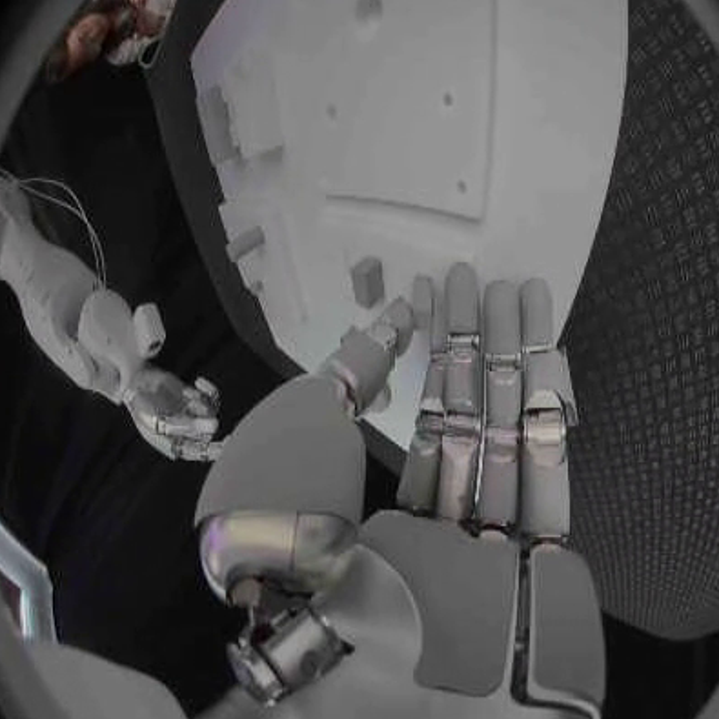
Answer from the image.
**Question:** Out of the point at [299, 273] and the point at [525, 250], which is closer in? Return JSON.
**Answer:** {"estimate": "point at [525, 250]"}

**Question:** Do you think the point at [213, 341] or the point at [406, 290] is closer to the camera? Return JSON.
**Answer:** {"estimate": "point at [406, 290]"}

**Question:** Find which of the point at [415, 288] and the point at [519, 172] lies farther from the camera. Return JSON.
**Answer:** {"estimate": "point at [415, 288]"}

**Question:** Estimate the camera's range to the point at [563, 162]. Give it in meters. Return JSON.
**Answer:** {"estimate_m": 0.062}

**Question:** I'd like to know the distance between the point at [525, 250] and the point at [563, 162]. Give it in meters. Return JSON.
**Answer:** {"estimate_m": 0.036}

